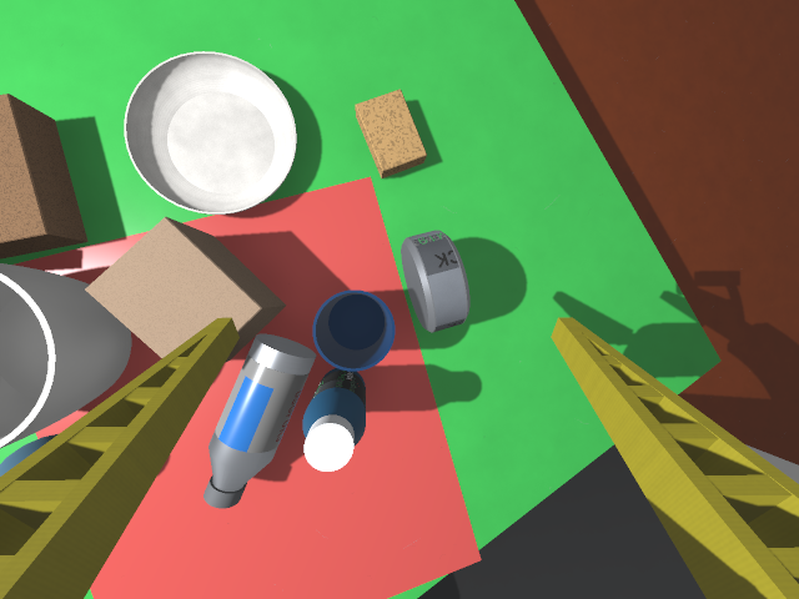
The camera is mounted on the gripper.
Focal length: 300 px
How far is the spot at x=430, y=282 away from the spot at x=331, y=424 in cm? 12 centimeters
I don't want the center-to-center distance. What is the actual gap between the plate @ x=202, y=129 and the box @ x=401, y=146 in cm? 6 centimeters
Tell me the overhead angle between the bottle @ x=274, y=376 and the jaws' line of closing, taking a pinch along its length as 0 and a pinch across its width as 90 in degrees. 67°
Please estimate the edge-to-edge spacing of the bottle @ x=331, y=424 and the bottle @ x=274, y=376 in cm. 1 centimeter
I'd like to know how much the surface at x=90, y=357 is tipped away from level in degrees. 86°
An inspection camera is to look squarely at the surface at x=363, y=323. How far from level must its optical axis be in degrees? 90°
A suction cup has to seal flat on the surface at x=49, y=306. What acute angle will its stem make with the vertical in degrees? 89°
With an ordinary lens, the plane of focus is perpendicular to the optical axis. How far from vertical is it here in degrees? 83°
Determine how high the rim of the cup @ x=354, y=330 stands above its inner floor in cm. 8 centimeters
